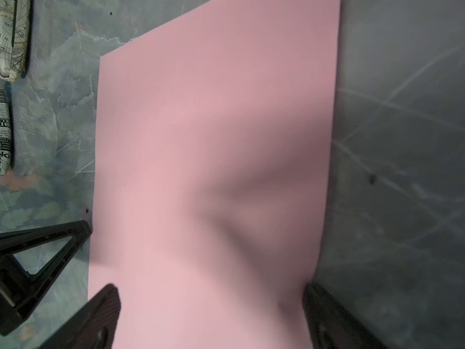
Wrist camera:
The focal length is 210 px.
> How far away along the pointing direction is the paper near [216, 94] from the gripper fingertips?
The gripper's remaining advance to be level with the paper near [216, 94] is 69 millimeters.
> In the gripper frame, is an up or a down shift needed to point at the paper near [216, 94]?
For pointing at the paper near [216, 94], the required vertical shift in the gripper's own frame is up.
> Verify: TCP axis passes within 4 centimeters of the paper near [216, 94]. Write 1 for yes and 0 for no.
0
